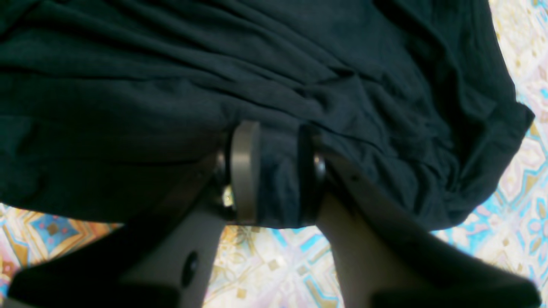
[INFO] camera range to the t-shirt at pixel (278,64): 7.5 inches
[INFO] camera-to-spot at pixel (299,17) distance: 7.5 inches
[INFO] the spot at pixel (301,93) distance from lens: 7.6 inches
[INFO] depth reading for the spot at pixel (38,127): 6.6 inches
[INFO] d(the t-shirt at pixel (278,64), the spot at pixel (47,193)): 7.7 inches
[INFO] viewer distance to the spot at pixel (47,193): 6.5 inches
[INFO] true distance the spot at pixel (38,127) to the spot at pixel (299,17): 8.4 inches
